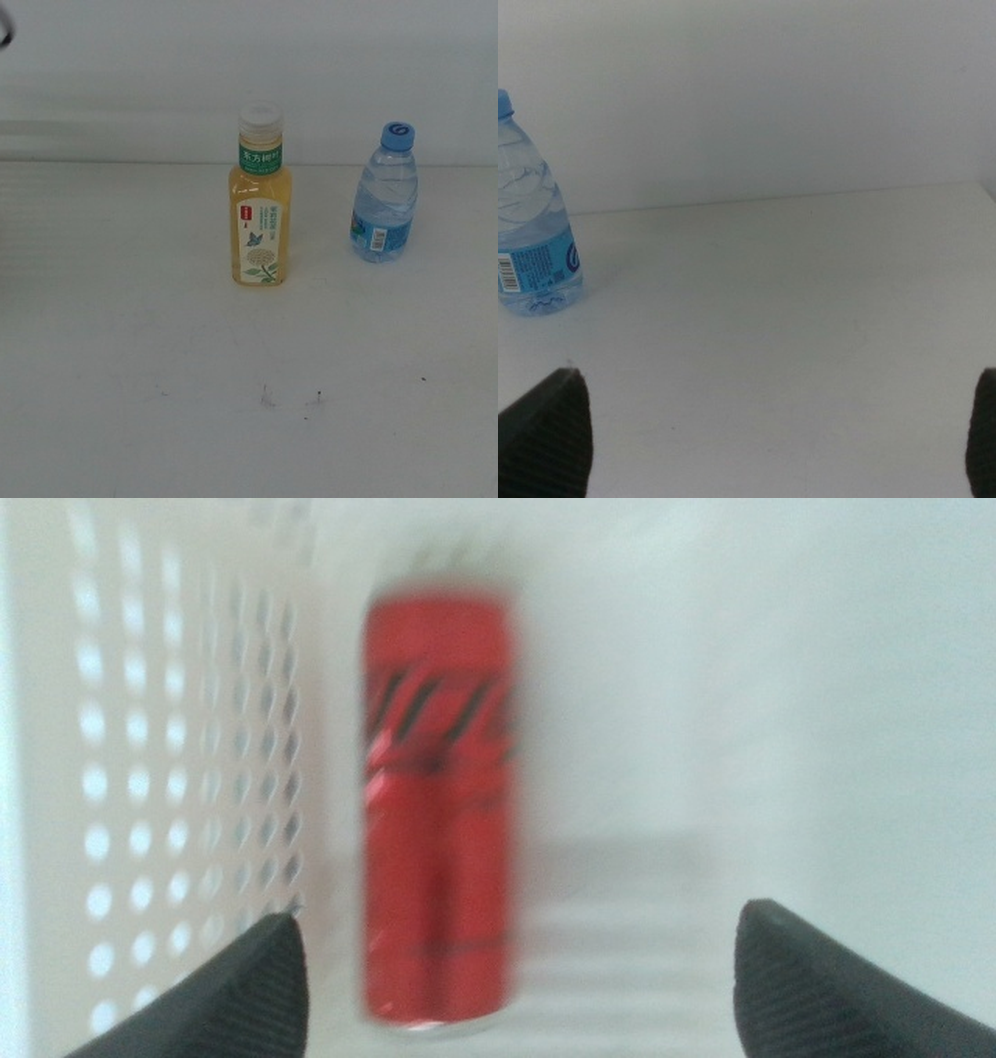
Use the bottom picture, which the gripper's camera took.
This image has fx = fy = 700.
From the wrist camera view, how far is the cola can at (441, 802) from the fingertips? 104mm
